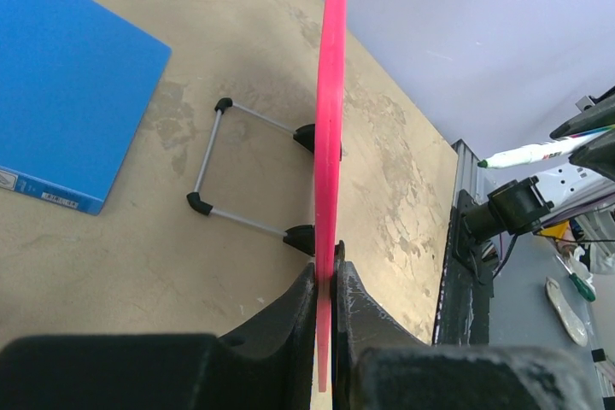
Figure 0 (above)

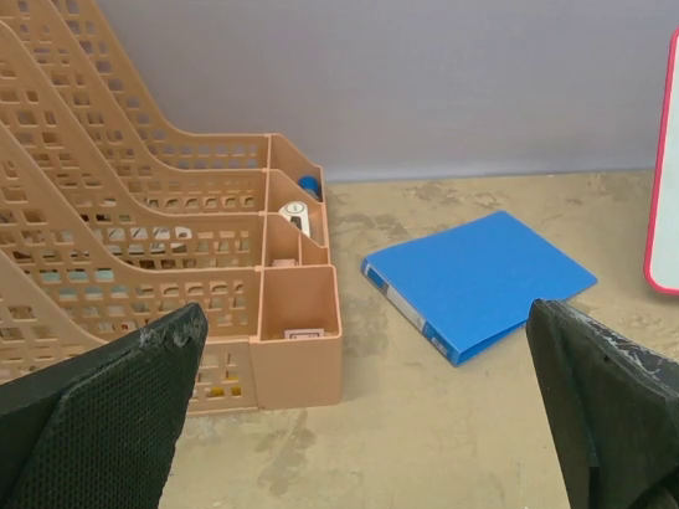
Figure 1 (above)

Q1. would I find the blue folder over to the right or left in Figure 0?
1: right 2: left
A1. 2

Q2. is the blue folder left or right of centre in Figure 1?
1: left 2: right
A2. 2

